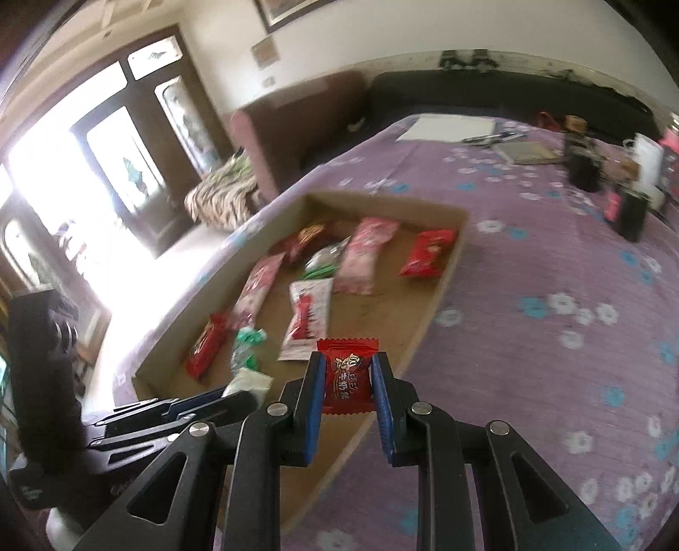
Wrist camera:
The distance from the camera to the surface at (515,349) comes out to 0.5 ft.
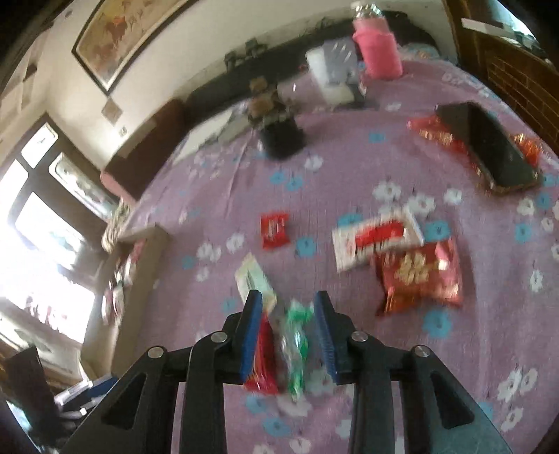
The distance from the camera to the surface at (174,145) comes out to 4.6 ft.
